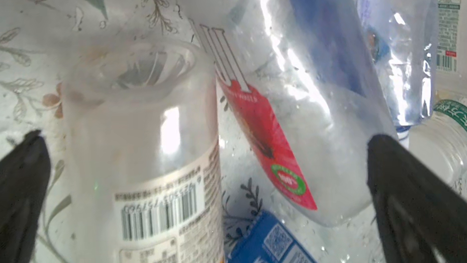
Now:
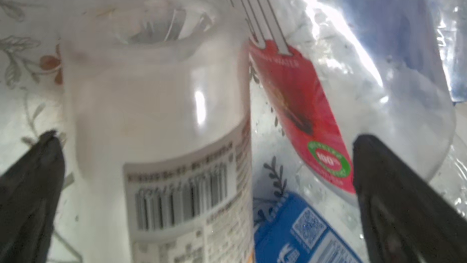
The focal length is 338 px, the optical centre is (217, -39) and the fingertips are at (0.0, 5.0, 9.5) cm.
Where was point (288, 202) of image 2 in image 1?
[262, 220]
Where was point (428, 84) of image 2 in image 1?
[368, 114]
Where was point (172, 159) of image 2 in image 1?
[150, 181]
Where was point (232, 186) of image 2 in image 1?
[201, 202]
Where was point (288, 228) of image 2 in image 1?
[260, 242]
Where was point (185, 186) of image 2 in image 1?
[161, 203]
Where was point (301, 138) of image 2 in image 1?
[266, 161]
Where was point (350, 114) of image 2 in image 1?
[303, 141]
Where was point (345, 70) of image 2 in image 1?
[296, 105]
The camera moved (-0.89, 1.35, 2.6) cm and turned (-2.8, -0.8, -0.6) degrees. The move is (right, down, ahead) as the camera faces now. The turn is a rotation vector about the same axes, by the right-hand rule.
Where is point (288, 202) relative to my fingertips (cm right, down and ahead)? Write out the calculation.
In image 1: (262, 220)
Lens distortion: small
With the camera's turn undone = (262, 220) rotated by (2.8, 0.8, 0.6) degrees = (263, 196)
Disparity in x = 263 - 288 = -25 px
Pixels from centre = 263 - 217 = 46 px
Depth = (focal length * move right - pixels from centre * move ahead) / disparity = (338 * (-0.89) - 46 * 2.6) / (-25) = (-300.82 - 119.6) / (-25) = -420.42 / (-25) = 16.8 cm
Right of the camera ≈ 3.6 cm
Down from the camera ≈ 11.3 cm
From the fingertips = (right, down, depth) - fingertips = (3.6, 11.3, 16.8) - (0.0, 5.0, 9.5) = (3.6, 6.3, 7.3) cm
If I closed now, would that point be between the fingertips? no
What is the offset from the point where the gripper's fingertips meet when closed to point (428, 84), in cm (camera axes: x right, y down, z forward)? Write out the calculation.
In image 1: (368, 114)
Lens distortion: small
With the camera's turn undone = (368, 114) rotated by (2.8, 0.8, 0.6) degrees = (369, 97)
Disparity in x = 369 - 428 = -59 px
Pixels from centre = 369 - 217 = 152 px
Depth = (focal length * move right - pixels from centre * move ahead) / disparity = (338 * (-0.89) - 152 * 2.6) / (-59) = (-300.82 - 395.2) / (-59) = -696.02 / (-59) = 11.8 cm
Right of the camera ≈ 7.4 cm
Down from the camera ≈ 4.0 cm
From the fingertips = (right, down, depth) - fingertips = (7.4, 4.0, 11.8) - (0.0, 5.0, 9.5) = (7.4, -1.0, 2.3) cm
If I closed now, would that point be between the fingertips? no
